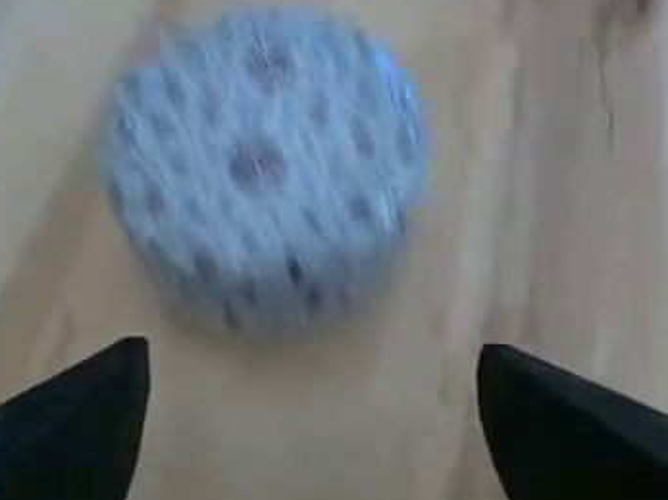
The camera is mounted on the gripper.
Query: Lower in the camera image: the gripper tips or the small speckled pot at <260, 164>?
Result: the gripper tips
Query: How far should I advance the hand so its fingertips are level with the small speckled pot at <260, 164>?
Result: 25 millimetres
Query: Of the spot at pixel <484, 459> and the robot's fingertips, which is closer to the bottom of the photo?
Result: the spot at pixel <484, 459>
